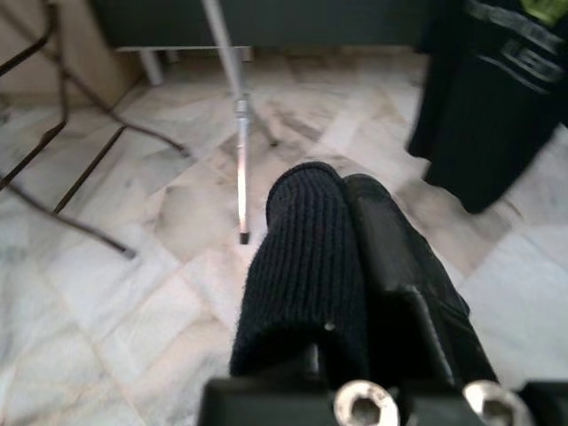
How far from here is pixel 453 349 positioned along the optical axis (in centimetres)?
7.5

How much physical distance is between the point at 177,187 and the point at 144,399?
2.156 ft

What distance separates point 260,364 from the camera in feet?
0.232

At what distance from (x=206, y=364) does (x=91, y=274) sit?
441mm

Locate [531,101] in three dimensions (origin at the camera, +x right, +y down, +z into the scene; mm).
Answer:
(471, -199, 676)

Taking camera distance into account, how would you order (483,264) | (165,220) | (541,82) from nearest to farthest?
(541,82), (483,264), (165,220)

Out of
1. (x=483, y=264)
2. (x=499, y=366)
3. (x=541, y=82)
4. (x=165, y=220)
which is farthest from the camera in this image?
(x=165, y=220)

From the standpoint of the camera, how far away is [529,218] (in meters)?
1.010

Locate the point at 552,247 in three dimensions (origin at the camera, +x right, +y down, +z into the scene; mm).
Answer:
(713, 107, 942)

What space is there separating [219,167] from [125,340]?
634 mm

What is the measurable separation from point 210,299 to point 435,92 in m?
0.776

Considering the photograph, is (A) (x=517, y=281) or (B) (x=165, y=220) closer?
(A) (x=517, y=281)

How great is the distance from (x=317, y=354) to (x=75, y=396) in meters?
0.962

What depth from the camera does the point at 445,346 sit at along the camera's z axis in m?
0.076

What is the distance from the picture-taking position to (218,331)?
87.0 cm

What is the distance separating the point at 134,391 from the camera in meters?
0.798

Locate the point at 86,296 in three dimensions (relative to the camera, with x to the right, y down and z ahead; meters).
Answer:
(-0.527, 0.242, 0.962)

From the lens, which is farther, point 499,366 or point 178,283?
point 178,283

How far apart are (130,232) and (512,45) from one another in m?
1.062

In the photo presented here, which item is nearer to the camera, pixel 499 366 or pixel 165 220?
pixel 499 366

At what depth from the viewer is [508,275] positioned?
0.900 metres

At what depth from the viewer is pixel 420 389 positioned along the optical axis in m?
0.061

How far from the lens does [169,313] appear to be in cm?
90.9
